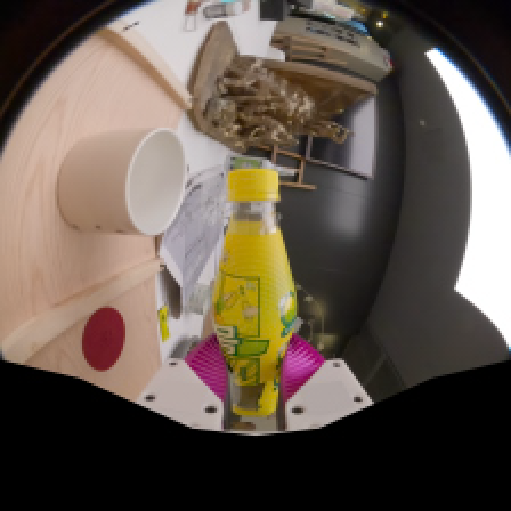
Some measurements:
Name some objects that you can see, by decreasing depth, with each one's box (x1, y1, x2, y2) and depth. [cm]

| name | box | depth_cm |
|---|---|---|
| white paper sheet | [160, 164, 226, 306] | 41.2 |
| red circular coaster | [82, 308, 125, 372] | 17.2 |
| white cup | [57, 128, 187, 235] | 9.0 |

